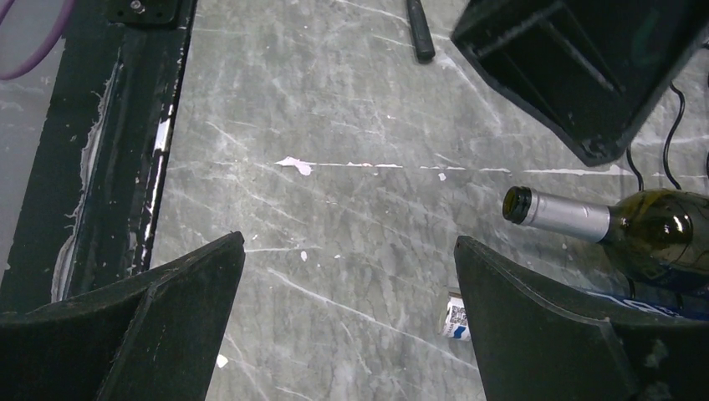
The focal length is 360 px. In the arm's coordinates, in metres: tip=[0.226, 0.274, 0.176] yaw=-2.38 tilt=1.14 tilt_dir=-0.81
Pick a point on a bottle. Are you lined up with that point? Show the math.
Bottle: pixel (650, 230)
Spot straight below the gripper: (354, 273)
Gap right in the picture ≈ 0.209 m
Gap up in the picture ≈ 0.025 m
Picture right, in the arm's axes = (cos(yaw), sin(yaw)) = (cos(-2.38), sin(-2.38)) = (-0.724, -0.690)
Picture up, in the arm's axes = (-sin(yaw), cos(yaw)) = (0.690, -0.724)
Move = gap right * picture right + gap up * picture up = 0.209 * (-0.724, -0.690) + 0.025 * (0.690, -0.724) = (-0.134, -0.162) m
Target = tip + move = (0.226, 0.274) + (-0.134, -0.162) = (0.092, 0.112) m
Length of the move = sqrt((-0.134)^2 + (-0.162)^2) = 0.210 m
Lined up (within 0.02 m)? 0.210 >= 0.02, so no
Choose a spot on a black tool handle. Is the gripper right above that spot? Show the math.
Black tool handle: pixel (424, 49)
Spot straight below the gripper: (354, 273)
Gap right in the picture ≈ 0.067 m
Gap up in the picture ≈ 0.212 m
Picture right, in the arm's axes = (cos(yaw), sin(yaw)) = (cos(-2.38), sin(-2.38)) = (-0.724, -0.690)
Picture up, in the arm's axes = (-sin(yaw), cos(yaw)) = (0.690, -0.724)
Move = gap right * picture right + gap up * picture up = 0.067 * (-0.724, -0.690) + 0.212 * (0.690, -0.724) = (0.098, -0.200) m
Target = tip + move = (0.226, 0.274) + (0.098, -0.200) = (0.324, 0.074) m
Length of the move = sqrt(0.098^2 + (-0.200)^2) = 0.223 m
Lined up (within 0.02 m)? 0.223 >= 0.02, so no
